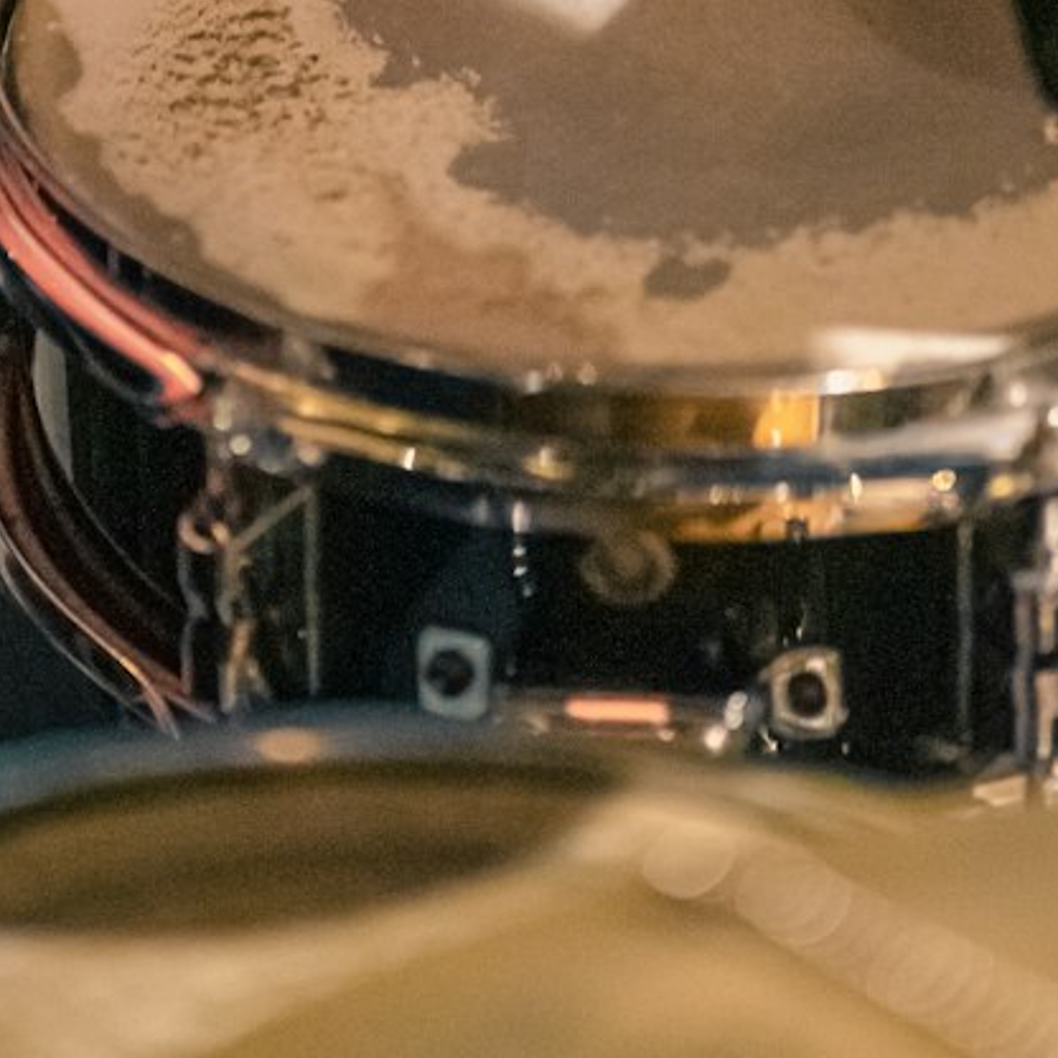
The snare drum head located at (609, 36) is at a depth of 1.37m.
